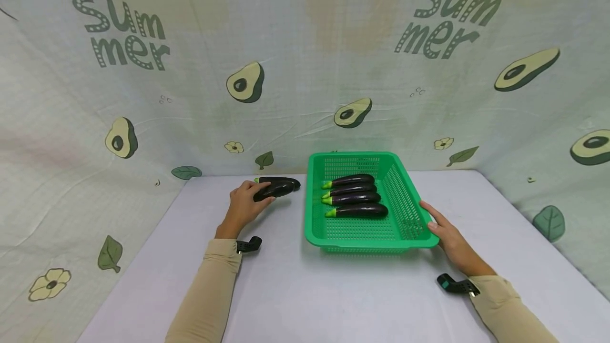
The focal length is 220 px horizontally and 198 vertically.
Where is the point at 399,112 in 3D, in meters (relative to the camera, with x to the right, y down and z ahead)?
(0.246, -0.169, 0.561)

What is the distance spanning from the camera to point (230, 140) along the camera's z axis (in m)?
0.647

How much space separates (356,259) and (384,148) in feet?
1.190

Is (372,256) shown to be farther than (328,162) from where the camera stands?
No

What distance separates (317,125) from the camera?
1.950ft

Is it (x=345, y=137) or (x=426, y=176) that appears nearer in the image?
(x=345, y=137)

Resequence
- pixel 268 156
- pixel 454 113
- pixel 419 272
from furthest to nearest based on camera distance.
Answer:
pixel 268 156 > pixel 454 113 > pixel 419 272

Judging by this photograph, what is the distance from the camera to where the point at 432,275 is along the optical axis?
18.40 inches

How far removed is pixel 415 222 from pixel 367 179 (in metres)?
0.235

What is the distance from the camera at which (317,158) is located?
0.670 metres

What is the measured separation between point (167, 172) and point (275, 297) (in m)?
0.518

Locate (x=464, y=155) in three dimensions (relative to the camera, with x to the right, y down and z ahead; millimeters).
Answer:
(502, -58, 685)

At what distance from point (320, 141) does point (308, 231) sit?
1.024ft

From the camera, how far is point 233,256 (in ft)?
1.496

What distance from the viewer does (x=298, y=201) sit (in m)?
0.672

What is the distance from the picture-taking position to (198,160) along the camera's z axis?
727 millimetres

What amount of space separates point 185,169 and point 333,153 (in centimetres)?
50.5

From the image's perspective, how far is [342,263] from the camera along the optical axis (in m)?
0.504

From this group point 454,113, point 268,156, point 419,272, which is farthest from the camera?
point 268,156

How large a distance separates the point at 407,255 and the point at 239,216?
1.328ft

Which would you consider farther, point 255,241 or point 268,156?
point 268,156

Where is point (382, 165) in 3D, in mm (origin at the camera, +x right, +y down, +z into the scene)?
(242, -22, 677)

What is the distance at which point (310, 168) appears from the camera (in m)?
0.618
